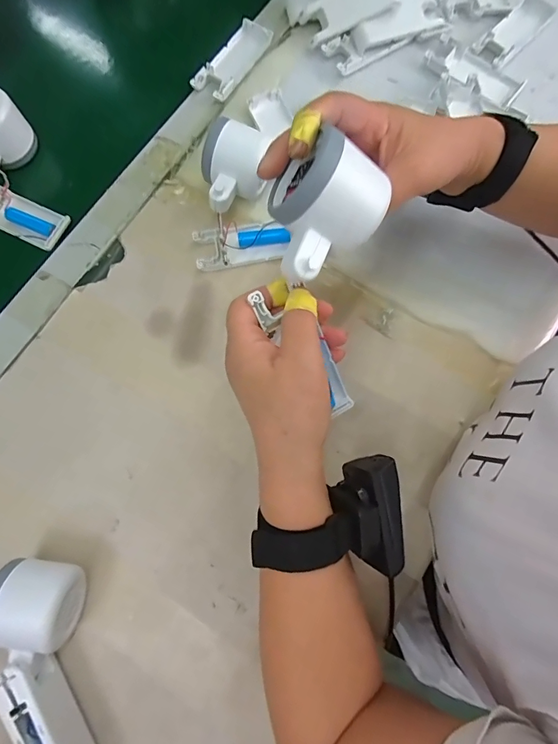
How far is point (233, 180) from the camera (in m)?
0.370
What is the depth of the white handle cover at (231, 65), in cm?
45.6
